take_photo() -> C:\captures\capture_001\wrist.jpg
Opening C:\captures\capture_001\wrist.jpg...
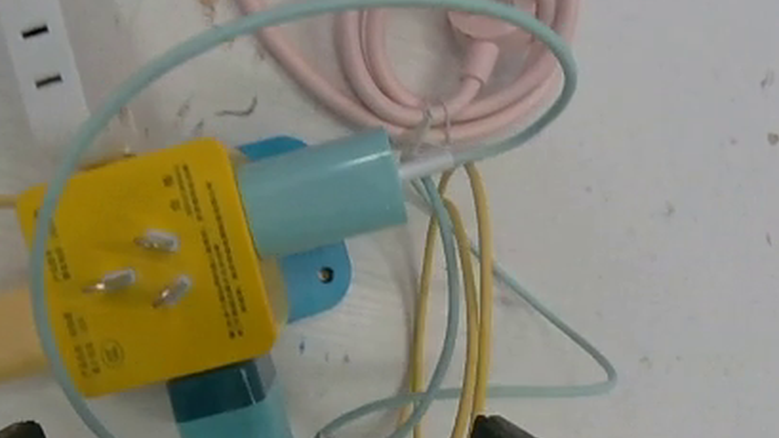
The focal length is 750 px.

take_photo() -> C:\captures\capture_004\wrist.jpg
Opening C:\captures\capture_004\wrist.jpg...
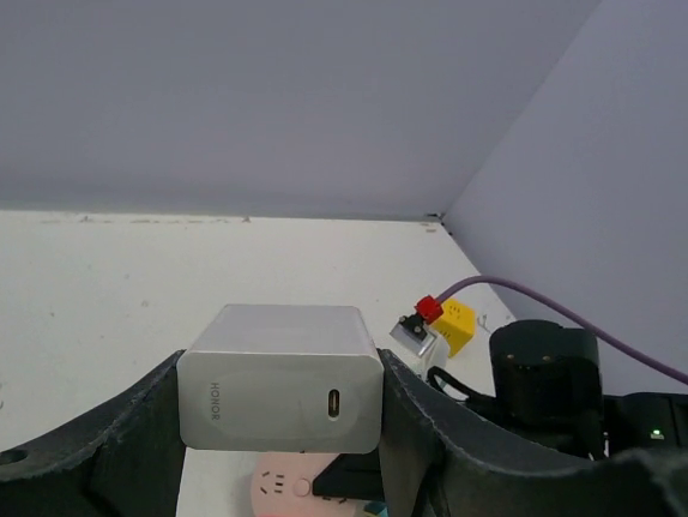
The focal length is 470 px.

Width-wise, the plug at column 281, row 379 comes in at 5.4 centimetres.
